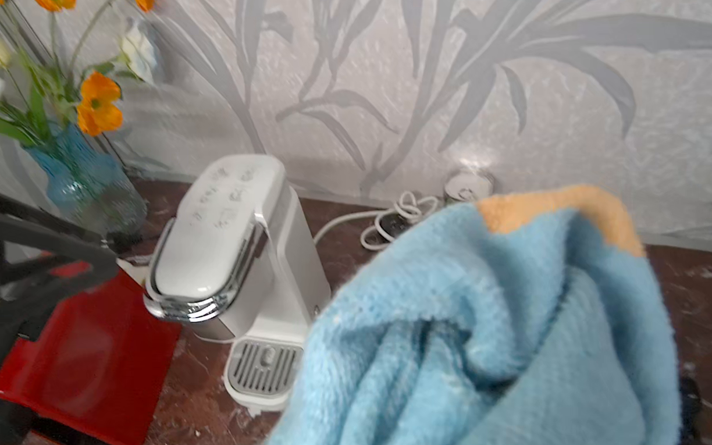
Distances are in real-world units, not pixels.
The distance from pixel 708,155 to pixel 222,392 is 696 mm.
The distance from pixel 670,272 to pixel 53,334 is 765 mm.
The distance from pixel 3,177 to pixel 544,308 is 940 mm.
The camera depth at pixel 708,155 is 526 mm.
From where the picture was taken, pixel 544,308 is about 76 mm away.
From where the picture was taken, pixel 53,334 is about 391 mm away.
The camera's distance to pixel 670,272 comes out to 546 mm.
